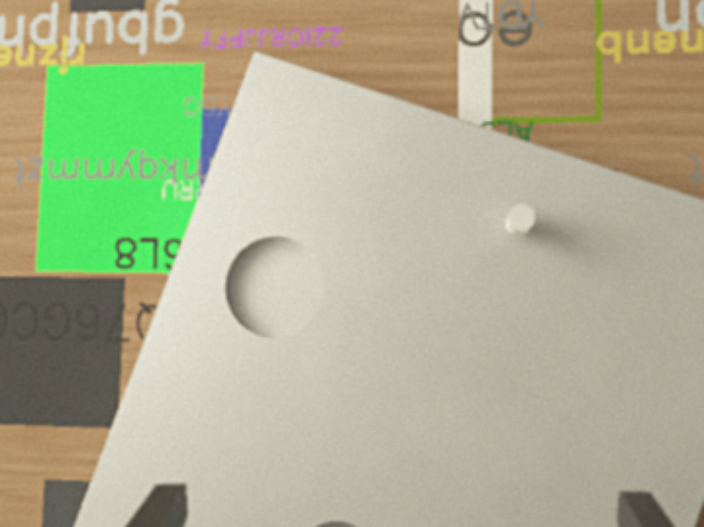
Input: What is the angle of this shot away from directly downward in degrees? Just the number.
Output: 10
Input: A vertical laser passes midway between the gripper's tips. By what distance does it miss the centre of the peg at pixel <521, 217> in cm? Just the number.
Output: 6.3
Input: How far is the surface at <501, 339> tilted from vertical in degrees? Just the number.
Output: 90
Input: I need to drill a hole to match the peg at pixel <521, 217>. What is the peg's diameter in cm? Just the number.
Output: 0.6
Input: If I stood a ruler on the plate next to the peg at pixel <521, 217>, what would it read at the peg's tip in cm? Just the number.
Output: 1.3
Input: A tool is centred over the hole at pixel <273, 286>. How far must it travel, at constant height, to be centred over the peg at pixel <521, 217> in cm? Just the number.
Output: 6.7
